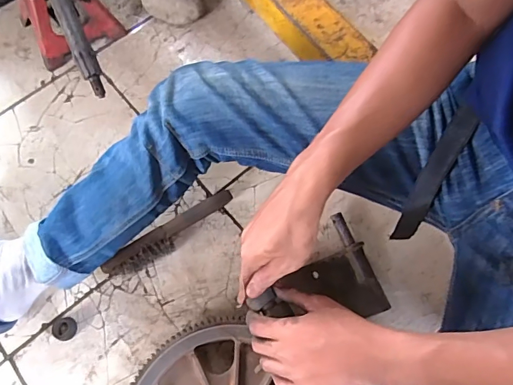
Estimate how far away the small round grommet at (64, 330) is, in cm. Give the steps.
Opposite edges: (51, 328), (77, 328)
Physical span across the line of sight ≈ 4.1 cm
Span in the image = 77 - 51 = 26 px
Focal length ≈ 420 px
Distance from the camera = focal length · physical span / span in the image = 420 · 4.1 / 26 = 66.2 cm
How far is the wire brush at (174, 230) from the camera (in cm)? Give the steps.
Opposite edges: (101, 269), (230, 193)
Physical span across the line of sight ≈ 25.1 cm
Span in the image = √((230 - 101)² + (269 - 193)²) = 150 px
Distance from the camera = focal length · physical span / span in the image = 420 · 25.1 / 150 = 70.3 cm
